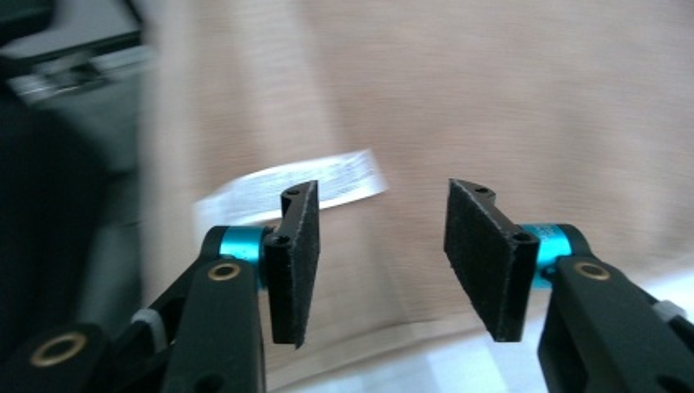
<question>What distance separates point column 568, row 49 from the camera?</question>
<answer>0.232 metres</answer>
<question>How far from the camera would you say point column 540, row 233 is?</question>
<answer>0.078 metres</answer>
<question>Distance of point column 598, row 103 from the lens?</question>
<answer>0.209 metres</answer>
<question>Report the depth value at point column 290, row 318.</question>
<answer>0.077 metres</answer>
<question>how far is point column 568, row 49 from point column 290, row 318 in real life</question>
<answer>0.253 metres</answer>
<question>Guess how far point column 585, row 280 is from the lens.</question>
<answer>0.064 metres</answer>
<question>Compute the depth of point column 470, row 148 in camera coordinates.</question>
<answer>0.200 metres</answer>
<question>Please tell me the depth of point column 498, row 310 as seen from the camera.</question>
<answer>0.076 metres</answer>
